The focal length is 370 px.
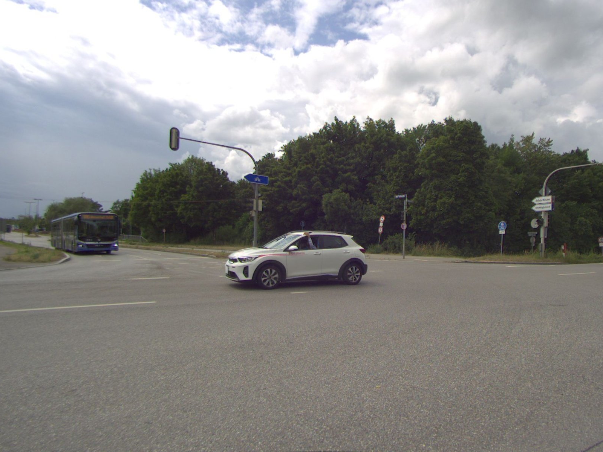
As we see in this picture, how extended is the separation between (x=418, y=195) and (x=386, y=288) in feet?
77.4

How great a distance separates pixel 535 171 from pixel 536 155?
210 cm

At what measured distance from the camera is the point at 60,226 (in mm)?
33967

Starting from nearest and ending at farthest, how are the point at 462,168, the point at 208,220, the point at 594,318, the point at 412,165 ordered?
the point at 594,318 < the point at 462,168 < the point at 412,165 < the point at 208,220

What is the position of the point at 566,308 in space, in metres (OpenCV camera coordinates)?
(5.22, 1.56, 6.95)

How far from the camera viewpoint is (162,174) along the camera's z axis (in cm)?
6746

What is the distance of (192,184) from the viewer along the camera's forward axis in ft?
193

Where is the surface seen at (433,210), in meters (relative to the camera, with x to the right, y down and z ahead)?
(10.97, -1.23, 30.24)

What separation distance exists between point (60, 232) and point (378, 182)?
31.1m

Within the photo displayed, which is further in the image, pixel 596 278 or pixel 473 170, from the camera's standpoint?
pixel 473 170

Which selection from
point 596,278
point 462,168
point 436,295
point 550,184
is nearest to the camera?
point 436,295

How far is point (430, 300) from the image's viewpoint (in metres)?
7.74

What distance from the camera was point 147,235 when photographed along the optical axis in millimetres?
78342

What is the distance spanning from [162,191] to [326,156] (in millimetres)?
33266

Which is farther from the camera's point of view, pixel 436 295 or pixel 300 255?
pixel 300 255

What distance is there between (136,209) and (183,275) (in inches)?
2659

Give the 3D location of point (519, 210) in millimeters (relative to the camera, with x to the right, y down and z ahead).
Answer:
(25087, -1713, 41080)

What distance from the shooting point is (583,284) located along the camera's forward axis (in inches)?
402

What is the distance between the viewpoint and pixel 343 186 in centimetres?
4031

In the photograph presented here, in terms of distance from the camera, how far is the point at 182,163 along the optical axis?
2769 inches

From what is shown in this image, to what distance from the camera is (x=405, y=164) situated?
3709cm

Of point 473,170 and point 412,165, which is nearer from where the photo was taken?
point 473,170

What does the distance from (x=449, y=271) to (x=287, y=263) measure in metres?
7.08
